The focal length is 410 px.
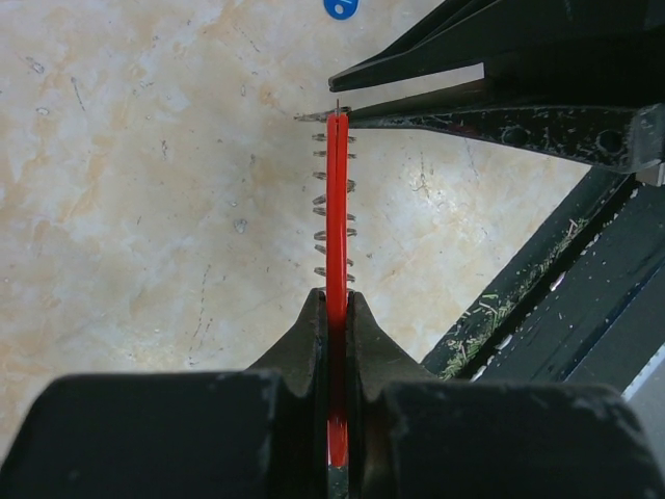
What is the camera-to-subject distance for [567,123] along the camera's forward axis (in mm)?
138

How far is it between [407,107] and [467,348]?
0.720 feet

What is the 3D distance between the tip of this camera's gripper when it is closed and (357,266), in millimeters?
135

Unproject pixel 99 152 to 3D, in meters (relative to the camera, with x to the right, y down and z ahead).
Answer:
(-0.143, -0.059, 0.241)

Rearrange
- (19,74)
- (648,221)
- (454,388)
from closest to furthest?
(454,388) < (19,74) < (648,221)

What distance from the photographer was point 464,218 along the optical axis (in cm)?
29.6

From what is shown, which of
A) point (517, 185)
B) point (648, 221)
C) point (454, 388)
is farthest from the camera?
point (648, 221)

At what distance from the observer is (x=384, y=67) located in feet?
0.541

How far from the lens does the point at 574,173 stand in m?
0.310

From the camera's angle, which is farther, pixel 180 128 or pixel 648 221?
pixel 648 221

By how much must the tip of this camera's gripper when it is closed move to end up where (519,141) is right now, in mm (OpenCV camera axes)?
(68, -61, 5)

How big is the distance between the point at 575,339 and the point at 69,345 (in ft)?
1.205

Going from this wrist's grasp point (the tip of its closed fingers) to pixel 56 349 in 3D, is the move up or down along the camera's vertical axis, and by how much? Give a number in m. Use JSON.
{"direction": "down", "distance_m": 0.043}

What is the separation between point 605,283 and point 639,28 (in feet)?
0.874

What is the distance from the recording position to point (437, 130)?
17.0 cm

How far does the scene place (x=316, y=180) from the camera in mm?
270

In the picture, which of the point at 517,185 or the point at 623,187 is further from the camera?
the point at 623,187

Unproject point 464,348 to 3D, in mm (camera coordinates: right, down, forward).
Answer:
(103, 80, 327)

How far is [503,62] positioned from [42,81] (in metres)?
0.249

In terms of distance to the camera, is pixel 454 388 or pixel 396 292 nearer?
pixel 454 388

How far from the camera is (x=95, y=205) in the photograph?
0.244 metres

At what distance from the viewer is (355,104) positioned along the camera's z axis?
0.268m

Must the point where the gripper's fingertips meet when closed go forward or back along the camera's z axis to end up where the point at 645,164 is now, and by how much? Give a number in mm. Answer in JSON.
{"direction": "back", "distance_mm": 21}

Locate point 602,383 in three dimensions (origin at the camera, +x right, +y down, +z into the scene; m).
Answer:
(0.218, 0.110, 0.331)

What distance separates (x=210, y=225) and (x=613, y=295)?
1.042 ft

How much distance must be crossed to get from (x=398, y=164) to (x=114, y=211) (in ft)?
0.607

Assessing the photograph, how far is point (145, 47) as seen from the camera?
23.9 centimetres
